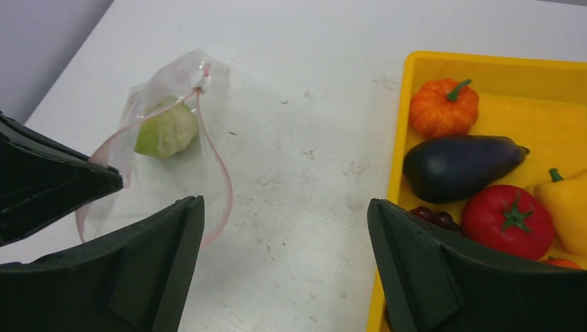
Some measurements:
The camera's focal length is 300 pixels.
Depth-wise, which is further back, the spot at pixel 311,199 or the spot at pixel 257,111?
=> Of the spot at pixel 311,199 and the spot at pixel 257,111, the more remote from the camera is the spot at pixel 257,111.
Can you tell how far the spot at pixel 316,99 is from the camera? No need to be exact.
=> The camera sees the spot at pixel 316,99 at a depth of 18 inches.
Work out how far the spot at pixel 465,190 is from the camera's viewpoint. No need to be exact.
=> In camera coordinates, the spot at pixel 465,190 has a depth of 12 inches.
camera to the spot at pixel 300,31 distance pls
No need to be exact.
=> Seen from the camera, the spot at pixel 300,31 lies at a depth of 20 inches.
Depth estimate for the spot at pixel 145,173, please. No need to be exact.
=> The spot at pixel 145,173 sits 18 inches from the camera.
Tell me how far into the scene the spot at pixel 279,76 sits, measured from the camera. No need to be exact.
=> The camera is separated from the spot at pixel 279,76 by 19 inches.
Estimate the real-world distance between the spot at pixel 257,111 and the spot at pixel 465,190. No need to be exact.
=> Measured point to point, the spot at pixel 257,111 and the spot at pixel 465,190 are 12 inches apart.
